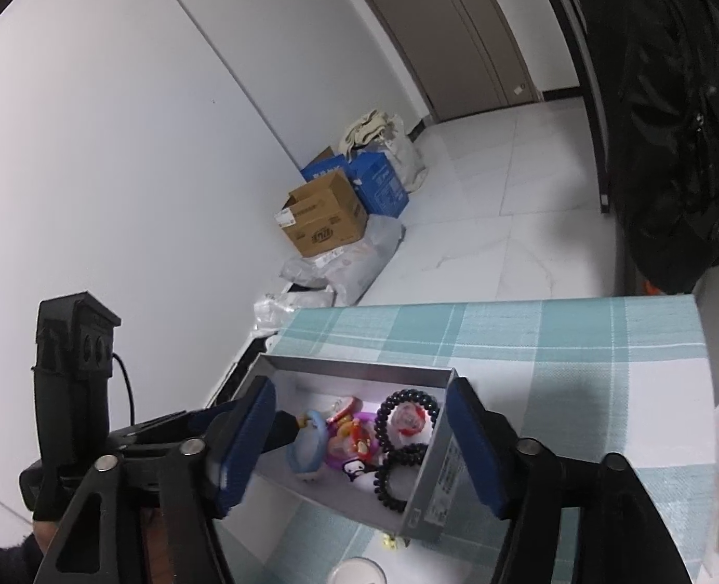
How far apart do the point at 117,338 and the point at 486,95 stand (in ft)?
8.232

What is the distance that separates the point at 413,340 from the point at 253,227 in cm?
99.9

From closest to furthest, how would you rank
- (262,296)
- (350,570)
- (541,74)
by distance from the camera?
(350,570) → (262,296) → (541,74)

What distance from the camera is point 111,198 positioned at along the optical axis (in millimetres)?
717

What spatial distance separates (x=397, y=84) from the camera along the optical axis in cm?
198.3

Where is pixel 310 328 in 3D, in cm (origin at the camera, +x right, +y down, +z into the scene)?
(-5.8, 4.3, 37.4)

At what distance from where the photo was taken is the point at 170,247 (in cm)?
88.8

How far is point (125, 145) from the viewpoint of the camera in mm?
729

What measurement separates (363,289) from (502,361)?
877 mm

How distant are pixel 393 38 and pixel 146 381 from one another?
250.4 centimetres

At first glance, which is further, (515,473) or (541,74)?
(541,74)

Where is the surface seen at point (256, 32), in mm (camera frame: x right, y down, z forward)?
(-476, -1204, 1063)

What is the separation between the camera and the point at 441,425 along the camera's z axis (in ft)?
0.494

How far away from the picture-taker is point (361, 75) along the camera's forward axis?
1.655 meters

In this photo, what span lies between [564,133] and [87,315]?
182.2cm

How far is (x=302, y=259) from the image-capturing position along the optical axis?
121.0cm

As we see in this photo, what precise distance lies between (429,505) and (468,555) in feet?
0.163

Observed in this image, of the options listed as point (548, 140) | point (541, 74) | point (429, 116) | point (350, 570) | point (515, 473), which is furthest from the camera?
point (429, 116)

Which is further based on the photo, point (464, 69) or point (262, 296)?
point (464, 69)

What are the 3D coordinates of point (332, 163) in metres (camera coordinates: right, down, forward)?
(-0.110, -0.516, 1.214)

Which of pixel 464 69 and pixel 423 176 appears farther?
pixel 464 69

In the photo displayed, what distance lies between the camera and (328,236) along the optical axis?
44.66 inches

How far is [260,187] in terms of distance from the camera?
3.766ft
